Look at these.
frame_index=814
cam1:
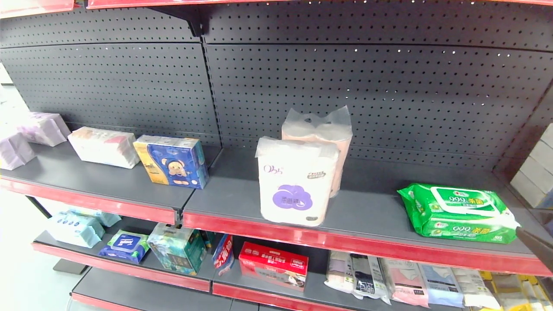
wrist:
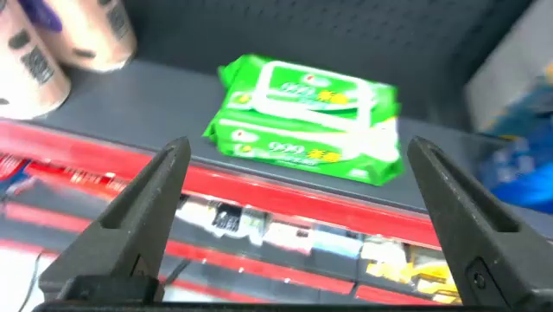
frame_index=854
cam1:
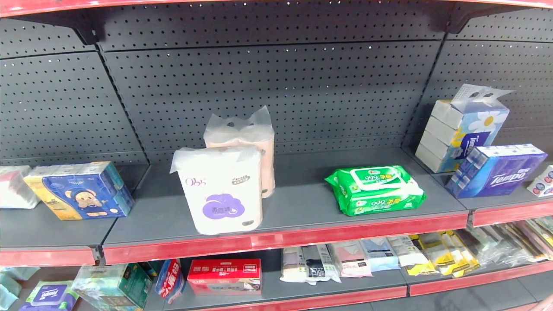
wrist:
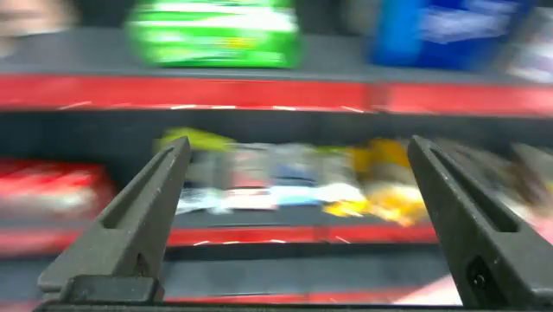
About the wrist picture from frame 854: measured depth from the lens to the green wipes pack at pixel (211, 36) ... 353 millimeters
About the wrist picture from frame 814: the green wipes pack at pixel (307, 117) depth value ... 273 millimeters
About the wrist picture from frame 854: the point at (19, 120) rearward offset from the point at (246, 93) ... 375 millimeters
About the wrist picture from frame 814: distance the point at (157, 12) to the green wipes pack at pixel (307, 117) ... 342 millimeters
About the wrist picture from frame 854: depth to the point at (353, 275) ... 1065 millimeters
